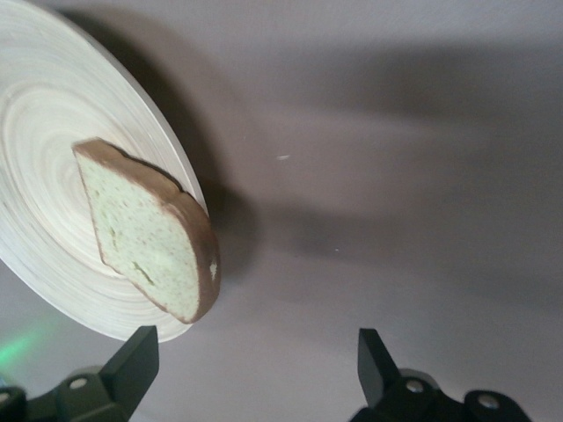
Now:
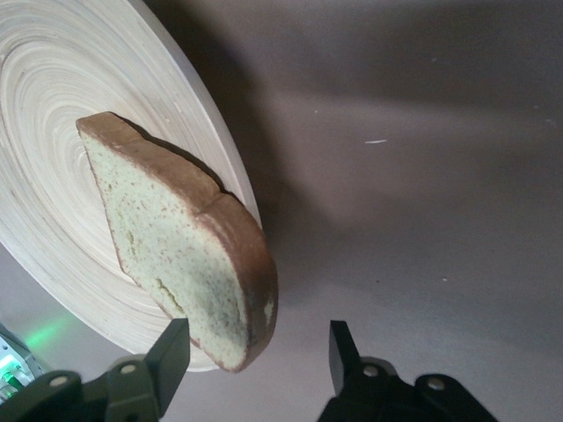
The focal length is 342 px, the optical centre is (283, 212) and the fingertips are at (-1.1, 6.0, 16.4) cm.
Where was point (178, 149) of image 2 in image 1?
[149, 163]
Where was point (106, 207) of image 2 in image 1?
[92, 209]
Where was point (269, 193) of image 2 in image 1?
[217, 196]
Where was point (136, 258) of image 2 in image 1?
[116, 248]
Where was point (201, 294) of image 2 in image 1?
[167, 265]
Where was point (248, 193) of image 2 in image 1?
[198, 192]
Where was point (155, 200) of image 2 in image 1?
[133, 198]
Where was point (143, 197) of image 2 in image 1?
[125, 197]
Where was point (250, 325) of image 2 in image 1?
[201, 279]
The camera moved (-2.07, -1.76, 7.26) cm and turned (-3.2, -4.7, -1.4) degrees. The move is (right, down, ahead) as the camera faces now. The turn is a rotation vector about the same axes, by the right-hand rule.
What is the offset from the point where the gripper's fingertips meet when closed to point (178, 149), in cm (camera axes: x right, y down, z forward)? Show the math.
In image 1: (149, 163)
Lens distortion: small
Corrected for the turn = (149, 163) rotated by (3.2, 4.7, 1.4) degrees = (181, 142)
Shift in y = 142 − 149 = -7 px, too small to triangulate
Estimated depth ≈ 16.8 cm
Right of the camera = (x − centre x) × depth ÷ focal length = (178 − 283) × 16.8 ÷ 342 = -5.2 cm
Down from the camera = (y − centre y) × depth ÷ focal length = (149 − 212) × 16.8 ÷ 342 = -3.1 cm
Offset = (right, down, depth) − fingertips = (-5.2, -3.1, 16.8) − (-1.1, 6.0, 16.4) = (-4.1, -9.1, 0.4) cm
Would closing now pinch that exact spot? no
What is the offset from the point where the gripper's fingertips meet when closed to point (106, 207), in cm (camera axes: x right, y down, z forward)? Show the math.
In image 1: (92, 209)
Lens distortion: small
Corrected for the turn = (92, 209) rotated by (3.2, 4.7, 1.4) degrees = (127, 186)
Shift in x = 127 − 106 = 21 px
Pixels from centre = 127 − 283 = -156 px
Depth = (focal length × move right − pixels from centre × move ahead) ÷ shift = (342 × (-2.07) − (-156) × 7.26) ÷ 21 = (-707.94 − (-1132.56)) ÷ 21 = 424.62 ÷ 21 = 20.2 cm
Right of the camera = (x − centre x) × depth ÷ focal length = (106 − 283) × 20.2 ÷ 342 = -10.5 cm
Down from the camera = (y − centre y) × depth ÷ focal length = (207 − 212) × 20.2 ÷ 342 = -0.3 cm
Offset = (right, down, depth) − fingertips = (-10.5, -0.3, 20.2) − (-1.1, 6.0, 16.4) = (-9.4, -6.3, 3.8) cm
Would closing now pinch that exact spot? no
